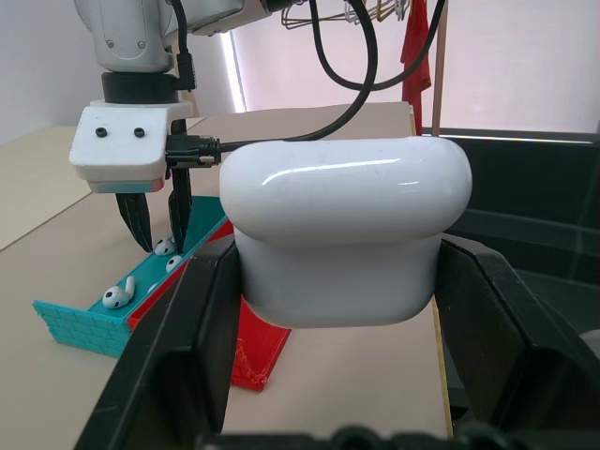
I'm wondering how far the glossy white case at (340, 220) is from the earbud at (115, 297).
~216 millimeters
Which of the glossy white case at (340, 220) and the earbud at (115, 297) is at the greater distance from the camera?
the earbud
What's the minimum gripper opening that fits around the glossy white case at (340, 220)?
~46 millimeters
